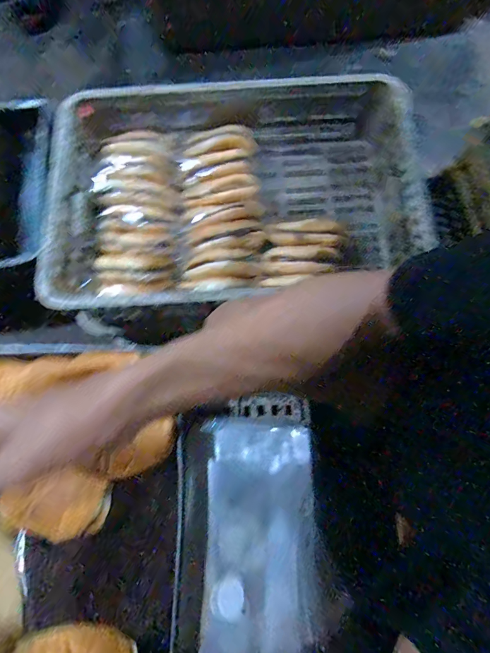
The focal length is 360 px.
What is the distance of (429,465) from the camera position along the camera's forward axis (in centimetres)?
43.5

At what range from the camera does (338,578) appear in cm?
43.3

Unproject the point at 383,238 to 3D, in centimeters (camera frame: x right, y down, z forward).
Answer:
(26.7, -16.9, 68.7)

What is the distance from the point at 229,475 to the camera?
49.3cm

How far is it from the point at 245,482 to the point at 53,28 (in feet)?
4.67

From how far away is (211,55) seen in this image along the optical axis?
975 mm

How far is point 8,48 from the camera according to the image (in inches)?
45.65

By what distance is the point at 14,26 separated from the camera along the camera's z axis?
1116 millimetres

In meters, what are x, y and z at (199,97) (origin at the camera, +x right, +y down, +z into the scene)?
(-0.087, -0.434, 0.676)

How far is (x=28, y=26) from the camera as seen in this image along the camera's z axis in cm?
111.0

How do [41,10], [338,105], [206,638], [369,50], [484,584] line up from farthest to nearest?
1. [41,10]
2. [338,105]
3. [369,50]
4. [206,638]
5. [484,584]

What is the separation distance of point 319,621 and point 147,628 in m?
0.21

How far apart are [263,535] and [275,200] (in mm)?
606

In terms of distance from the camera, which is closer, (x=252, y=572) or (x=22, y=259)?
(x=252, y=572)

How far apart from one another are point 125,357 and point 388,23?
63.2 cm

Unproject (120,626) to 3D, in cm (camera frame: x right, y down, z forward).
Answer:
(-15.1, 36.4, 43.3)

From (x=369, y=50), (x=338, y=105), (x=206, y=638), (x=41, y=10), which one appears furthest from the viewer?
(x=41, y=10)

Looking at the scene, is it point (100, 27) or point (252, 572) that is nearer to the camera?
point (252, 572)

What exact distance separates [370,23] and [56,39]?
106.9 cm

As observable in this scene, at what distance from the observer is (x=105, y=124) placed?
0.68m

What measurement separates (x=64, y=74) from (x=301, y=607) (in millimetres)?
1584

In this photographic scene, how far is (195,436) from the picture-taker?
50.0 cm
